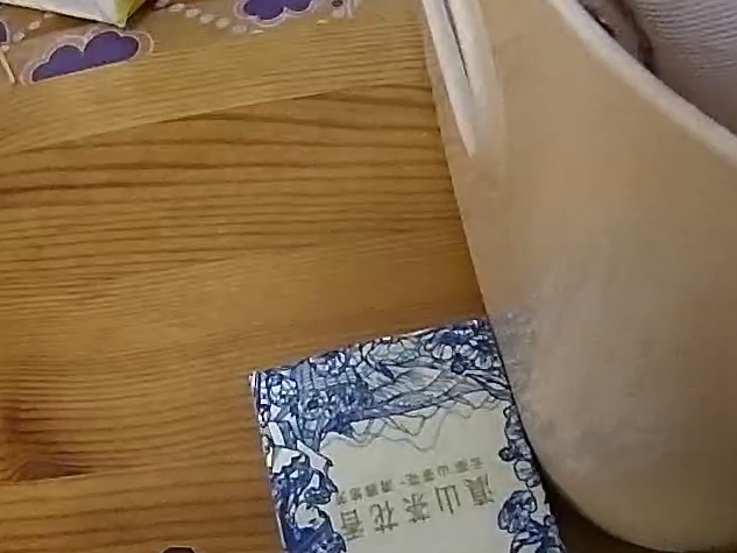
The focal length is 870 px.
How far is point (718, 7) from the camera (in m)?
0.082
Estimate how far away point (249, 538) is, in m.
0.165
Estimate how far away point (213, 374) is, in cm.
18.0
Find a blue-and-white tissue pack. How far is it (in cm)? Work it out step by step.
Position in the image: (420, 537)
Edge pixels: (285, 546), (539, 479)
Span in pixels = √((539 − 285)² + (546 − 479)²) = 263 px
Actual span ≈ 4.5 cm
Depth = focal length × actual span ÷ span in pixels = 870 × 4.5 ÷ 263 = 14.9 cm
